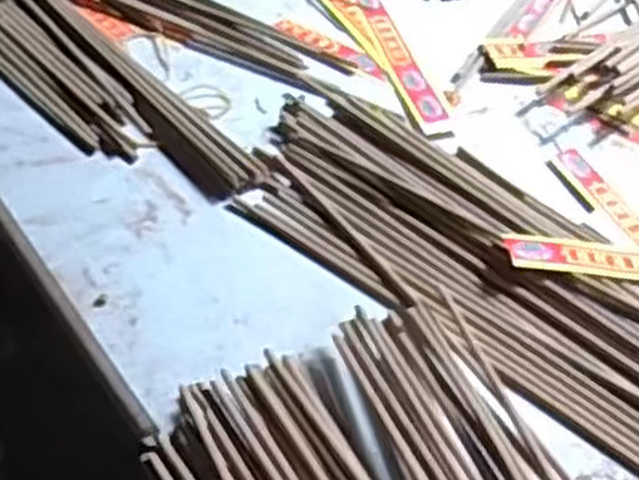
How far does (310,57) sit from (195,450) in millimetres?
295

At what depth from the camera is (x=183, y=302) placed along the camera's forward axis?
0.488 m

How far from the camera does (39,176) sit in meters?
0.540

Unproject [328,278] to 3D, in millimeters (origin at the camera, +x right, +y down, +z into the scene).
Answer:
(5, 20, 494)

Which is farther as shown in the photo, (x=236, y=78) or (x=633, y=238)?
(x=236, y=78)

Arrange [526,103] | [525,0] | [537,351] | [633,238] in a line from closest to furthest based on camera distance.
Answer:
[537,351] < [633,238] < [526,103] < [525,0]

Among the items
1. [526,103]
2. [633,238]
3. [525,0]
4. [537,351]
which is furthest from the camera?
[525,0]

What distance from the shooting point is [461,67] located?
2.014 ft

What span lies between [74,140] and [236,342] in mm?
172

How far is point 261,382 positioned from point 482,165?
0.647ft

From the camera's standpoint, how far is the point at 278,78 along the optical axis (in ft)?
1.976

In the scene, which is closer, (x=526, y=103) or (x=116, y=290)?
(x=116, y=290)

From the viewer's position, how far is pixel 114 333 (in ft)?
1.552

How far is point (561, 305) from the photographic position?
1.589 feet

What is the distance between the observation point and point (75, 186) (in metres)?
0.537

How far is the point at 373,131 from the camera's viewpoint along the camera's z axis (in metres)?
0.570

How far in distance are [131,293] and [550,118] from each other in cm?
27.7

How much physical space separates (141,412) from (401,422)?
12.2cm

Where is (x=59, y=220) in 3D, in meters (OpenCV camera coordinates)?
(-0.141, -0.011, 0.520)

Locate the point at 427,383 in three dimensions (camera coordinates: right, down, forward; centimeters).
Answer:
(5.0, 6.7, 44.4)

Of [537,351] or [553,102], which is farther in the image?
[553,102]

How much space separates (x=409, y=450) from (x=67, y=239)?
22.1 cm

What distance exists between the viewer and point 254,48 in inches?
24.45
